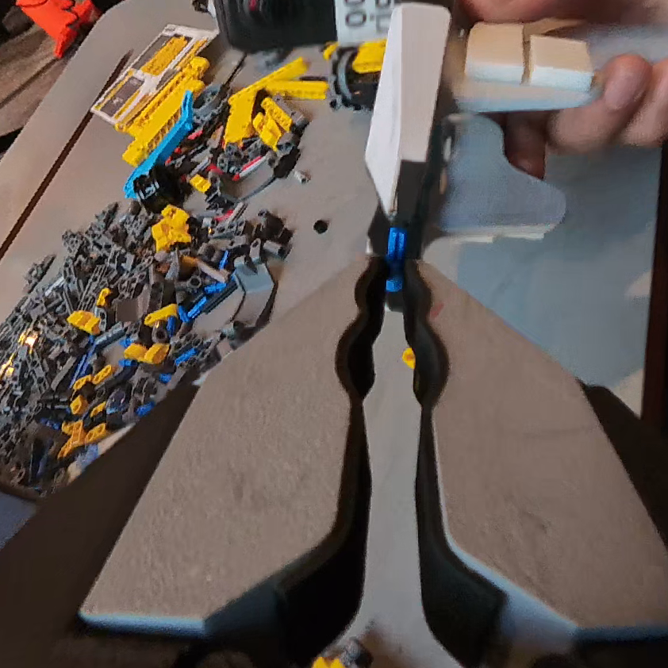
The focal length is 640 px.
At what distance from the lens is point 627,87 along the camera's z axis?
0.196 meters

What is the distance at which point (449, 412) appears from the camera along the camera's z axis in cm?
9.0

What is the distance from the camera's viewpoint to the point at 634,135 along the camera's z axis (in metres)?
0.214

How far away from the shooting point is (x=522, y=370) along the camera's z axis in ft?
0.314

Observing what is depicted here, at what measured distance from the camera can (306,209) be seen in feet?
1.270

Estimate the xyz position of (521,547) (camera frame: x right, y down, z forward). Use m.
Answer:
(0.022, 0.024, 0.070)

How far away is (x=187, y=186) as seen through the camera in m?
0.484

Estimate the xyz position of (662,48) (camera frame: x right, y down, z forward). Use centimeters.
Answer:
(11.5, -9.9, 20.8)

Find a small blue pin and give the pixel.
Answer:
[395,255]

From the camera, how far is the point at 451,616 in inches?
2.86

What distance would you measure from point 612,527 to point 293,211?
342 millimetres

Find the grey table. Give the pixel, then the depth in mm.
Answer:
(582,306), 241 mm

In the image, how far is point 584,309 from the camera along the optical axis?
0.789 feet
